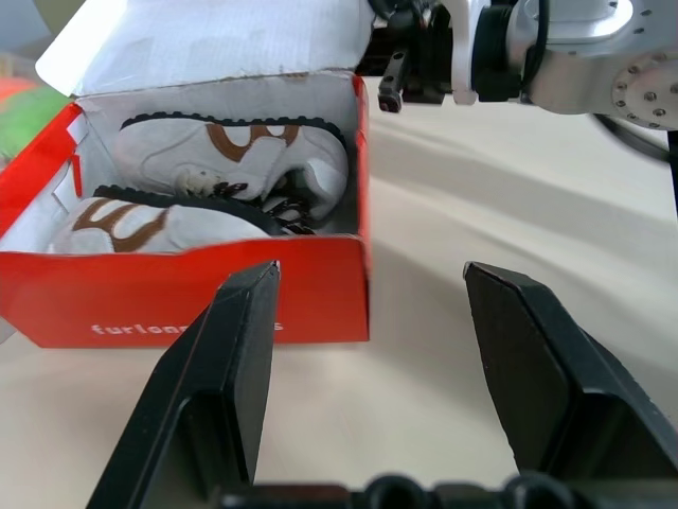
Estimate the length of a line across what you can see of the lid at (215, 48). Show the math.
Actual size ≈ 20.9 cm
Opposite edges: (49, 48), (366, 48)
Size in pixels = 366 − 49 = 317 px
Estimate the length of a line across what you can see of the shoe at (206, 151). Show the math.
Actual size ≈ 15.5 cm
Opposite edges: (118, 136), (346, 175)
Size in pixels = √((346 − 118)² + (175 − 136)²) = 231 px
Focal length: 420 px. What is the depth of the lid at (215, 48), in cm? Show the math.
Depth = focal length × actual size ÷ size in pixels = 420 × 20.9 ÷ 317 = 27.7 cm
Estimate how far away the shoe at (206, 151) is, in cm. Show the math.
Depth = focal length × actual size ÷ size in pixels = 420 × 15.5 ÷ 231 = 28.2 cm
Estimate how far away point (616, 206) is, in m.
0.338
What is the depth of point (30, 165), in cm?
23.8
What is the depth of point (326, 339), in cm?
23.5
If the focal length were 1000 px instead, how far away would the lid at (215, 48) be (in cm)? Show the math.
Depth = focal length × actual size ÷ size in pixels = 1000 × 20.9 ÷ 317 = 65.9 cm
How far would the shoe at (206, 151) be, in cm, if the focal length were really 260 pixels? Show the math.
Depth = focal length × actual size ÷ size in pixels = 260 × 15.5 ÷ 231 = 17.4 cm
